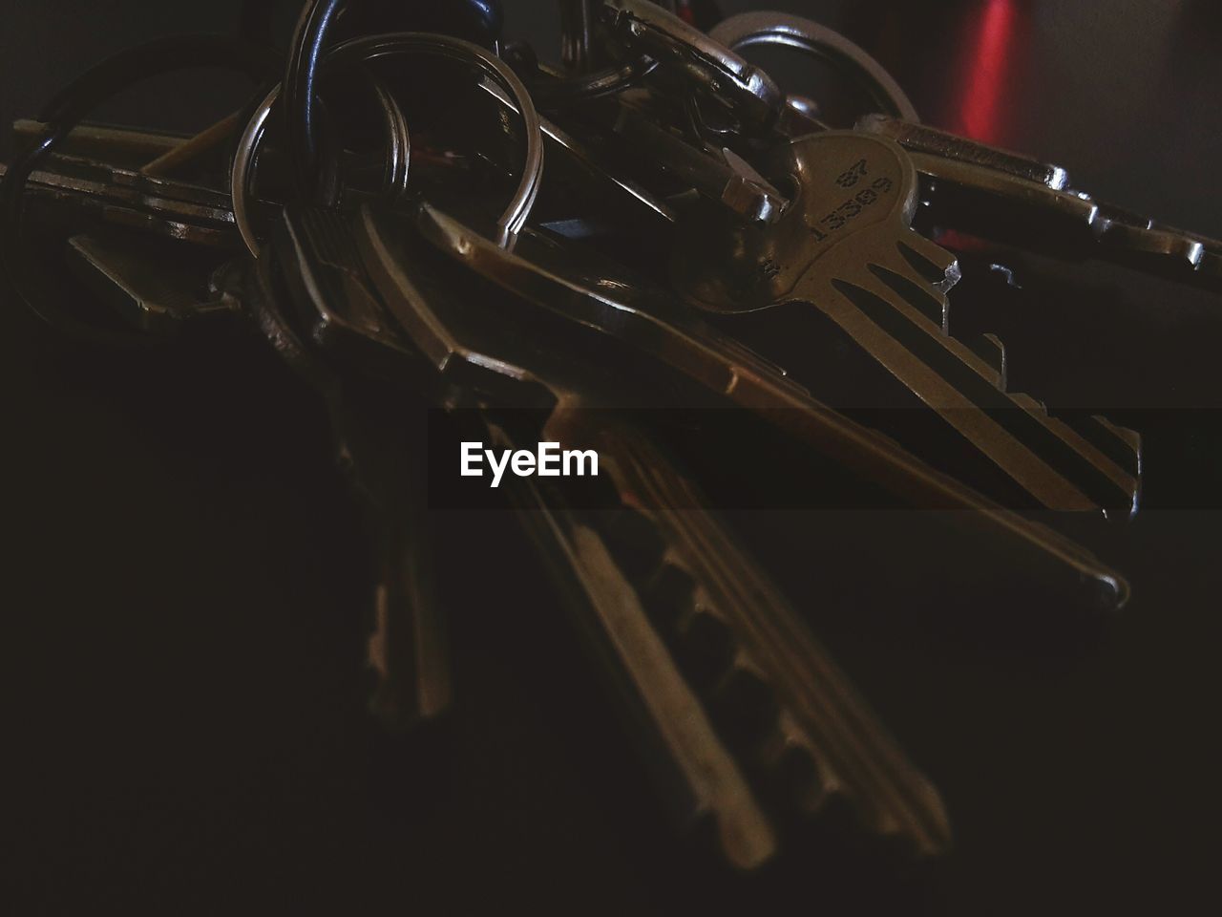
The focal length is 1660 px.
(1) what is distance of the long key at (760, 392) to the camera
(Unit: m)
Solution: Approximately 0.12 m.
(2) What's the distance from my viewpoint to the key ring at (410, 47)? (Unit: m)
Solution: Roughly 0.14 m.
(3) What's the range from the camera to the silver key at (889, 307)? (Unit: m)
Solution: The depth is 0.14 m.
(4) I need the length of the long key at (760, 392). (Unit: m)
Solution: 0.06 m, roughly.
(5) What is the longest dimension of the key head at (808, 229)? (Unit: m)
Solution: 0.02 m.
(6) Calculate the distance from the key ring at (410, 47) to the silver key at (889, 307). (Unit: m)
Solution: About 0.05 m, straight-line.
